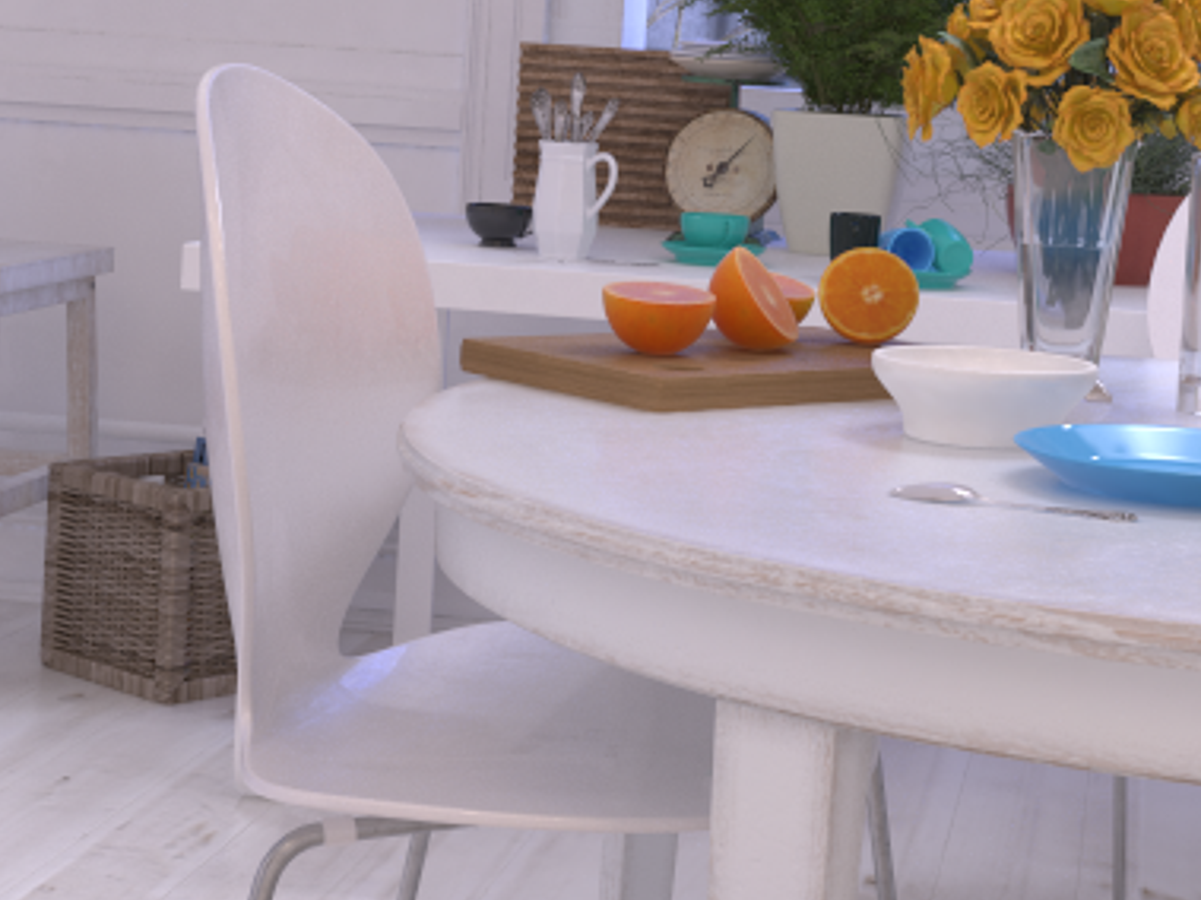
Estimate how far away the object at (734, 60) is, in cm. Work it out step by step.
Endpoints: (669, 57), (783, 70)
Real span ≈ 14.7 cm
Span in pixels = √((783 − 669)² + (70 − 57)²) = 115 px
Focal length ≈ 2810 px
Depth = focal length × real span ÷ span in pixels = 2810 × 14.7 ÷ 115 = 359.2 cm
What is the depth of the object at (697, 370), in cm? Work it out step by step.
Endpoints: (461, 370), (872, 361)
Real span ≈ 29.9 cm
Span in pixels = √((872 − 461)² + (370 − 361)²) = 411 px
Depth = focal length × real span ÷ span in pixels = 2810 × 29.9 ÷ 411 = 204.4 cm
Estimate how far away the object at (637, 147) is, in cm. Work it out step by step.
Endpoints: (515, 106), (736, 106)
Real span ≈ 29.2 cm
Span in pixels = 736 − 515 = 221 px
Depth = focal length × real span ÷ span in pixels = 2810 × 29.2 ÷ 221 = 371.3 cm
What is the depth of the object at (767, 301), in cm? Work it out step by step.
Endpoints: (603, 305), (918, 293)
Real span ≈ 23.2 cm
Span in pixels = √((918 − 603)² + (305 − 293)²) = 315 px
Depth = focal length × real span ÷ span in pixels = 2810 × 23.2 ÷ 315 = 207.0 cm
